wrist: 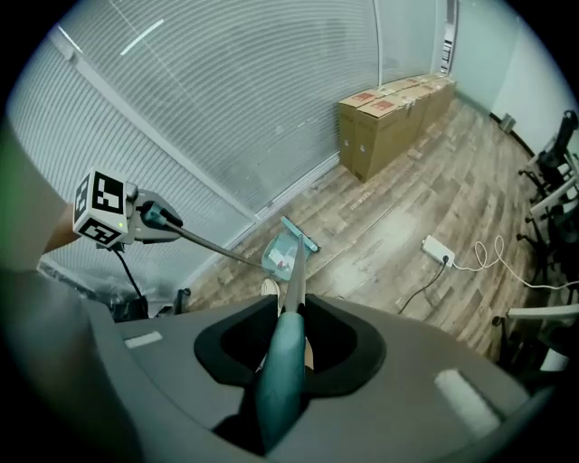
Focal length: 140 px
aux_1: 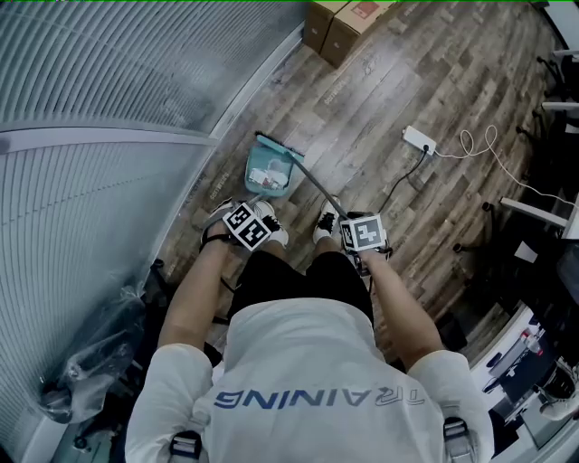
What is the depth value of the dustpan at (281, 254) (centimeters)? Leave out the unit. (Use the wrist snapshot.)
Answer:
82.3
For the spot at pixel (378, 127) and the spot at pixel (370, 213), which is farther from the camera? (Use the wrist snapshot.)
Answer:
spot at pixel (370, 213)
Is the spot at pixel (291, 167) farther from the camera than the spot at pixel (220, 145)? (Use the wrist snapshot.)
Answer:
yes
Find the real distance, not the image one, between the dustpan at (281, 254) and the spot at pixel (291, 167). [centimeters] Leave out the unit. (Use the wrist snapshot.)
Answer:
53.4
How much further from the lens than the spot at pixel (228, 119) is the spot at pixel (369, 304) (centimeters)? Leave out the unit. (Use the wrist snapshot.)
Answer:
18.4
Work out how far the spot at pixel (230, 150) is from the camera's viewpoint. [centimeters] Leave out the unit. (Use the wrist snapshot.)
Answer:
50.6
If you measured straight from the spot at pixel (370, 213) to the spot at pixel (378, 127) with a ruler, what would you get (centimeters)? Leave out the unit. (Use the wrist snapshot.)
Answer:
46.5
